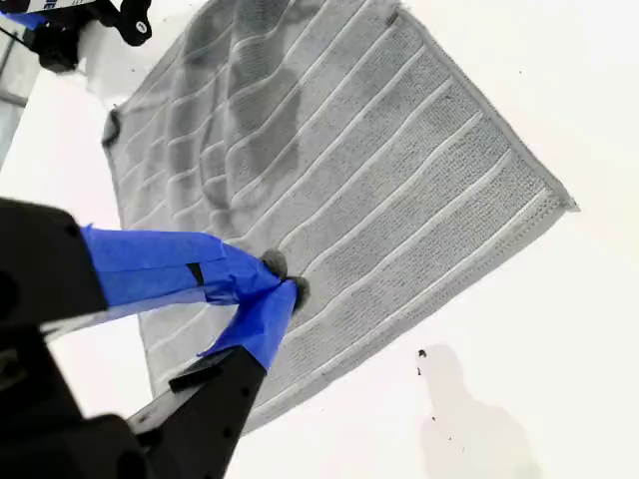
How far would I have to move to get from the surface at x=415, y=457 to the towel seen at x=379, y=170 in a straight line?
14.1 centimetres
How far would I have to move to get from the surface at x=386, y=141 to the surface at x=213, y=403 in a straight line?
18.2 centimetres
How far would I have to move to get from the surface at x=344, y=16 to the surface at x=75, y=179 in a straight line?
36.0 centimetres
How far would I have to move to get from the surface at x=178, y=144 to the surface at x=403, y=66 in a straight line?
20.8 centimetres
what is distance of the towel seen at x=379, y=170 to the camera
24.0 centimetres
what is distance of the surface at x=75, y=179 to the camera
48.5 centimetres
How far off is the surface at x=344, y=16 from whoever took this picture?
26.6 centimetres
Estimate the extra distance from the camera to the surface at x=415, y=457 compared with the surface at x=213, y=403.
11.9 centimetres
